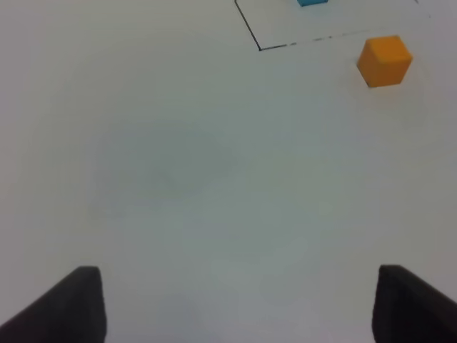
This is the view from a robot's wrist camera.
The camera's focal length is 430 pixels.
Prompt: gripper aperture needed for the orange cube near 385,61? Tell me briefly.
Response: Close to 0.061 meters.

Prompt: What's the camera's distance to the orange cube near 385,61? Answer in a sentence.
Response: That's 0.471 meters.

